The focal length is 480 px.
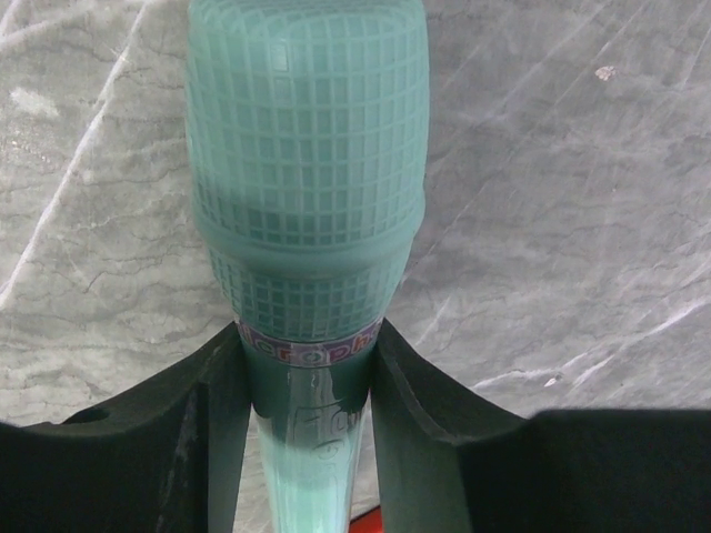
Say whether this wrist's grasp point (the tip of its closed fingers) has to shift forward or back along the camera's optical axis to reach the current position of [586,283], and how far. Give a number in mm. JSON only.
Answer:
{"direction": "forward", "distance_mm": 35}

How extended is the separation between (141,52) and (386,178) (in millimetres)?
60

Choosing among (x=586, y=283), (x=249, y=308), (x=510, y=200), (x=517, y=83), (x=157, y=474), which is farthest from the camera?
(x=586, y=283)

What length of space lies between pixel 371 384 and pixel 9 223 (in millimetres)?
98

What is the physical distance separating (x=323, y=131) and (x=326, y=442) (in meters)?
0.085

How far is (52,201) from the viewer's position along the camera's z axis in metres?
0.111

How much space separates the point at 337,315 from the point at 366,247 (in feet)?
0.059

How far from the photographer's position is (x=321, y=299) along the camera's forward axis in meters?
0.096

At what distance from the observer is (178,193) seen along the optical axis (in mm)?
119

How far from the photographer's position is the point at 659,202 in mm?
169

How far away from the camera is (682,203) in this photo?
0.566ft

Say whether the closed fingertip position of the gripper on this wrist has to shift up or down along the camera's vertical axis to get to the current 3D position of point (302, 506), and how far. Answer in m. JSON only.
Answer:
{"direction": "down", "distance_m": 0.054}

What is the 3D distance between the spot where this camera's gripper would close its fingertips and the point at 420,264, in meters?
0.040

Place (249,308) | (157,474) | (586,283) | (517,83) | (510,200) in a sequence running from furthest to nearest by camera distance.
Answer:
(586,283) → (510,200) → (517,83) → (249,308) → (157,474)

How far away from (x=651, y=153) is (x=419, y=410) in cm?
12.8

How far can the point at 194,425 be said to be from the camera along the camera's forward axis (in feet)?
0.259

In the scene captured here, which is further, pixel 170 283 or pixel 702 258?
pixel 702 258

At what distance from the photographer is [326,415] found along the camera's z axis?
4.74 inches

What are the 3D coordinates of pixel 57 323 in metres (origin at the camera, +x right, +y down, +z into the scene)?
(-0.084, 0.016, 0.131)

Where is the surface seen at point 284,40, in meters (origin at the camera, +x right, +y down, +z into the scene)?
(-0.010, -0.033, 0.070)

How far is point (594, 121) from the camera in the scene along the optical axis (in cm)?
14.2

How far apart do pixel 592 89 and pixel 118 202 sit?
130mm

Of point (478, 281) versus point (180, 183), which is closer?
point (180, 183)

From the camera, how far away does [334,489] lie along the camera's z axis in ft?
0.464

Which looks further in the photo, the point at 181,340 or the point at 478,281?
the point at 478,281

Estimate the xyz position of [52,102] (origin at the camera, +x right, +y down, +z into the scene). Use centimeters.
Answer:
(-6.5, -3.5, 9.9)

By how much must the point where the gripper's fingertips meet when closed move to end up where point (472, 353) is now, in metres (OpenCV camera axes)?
(0.059, 0.016, 0.041)
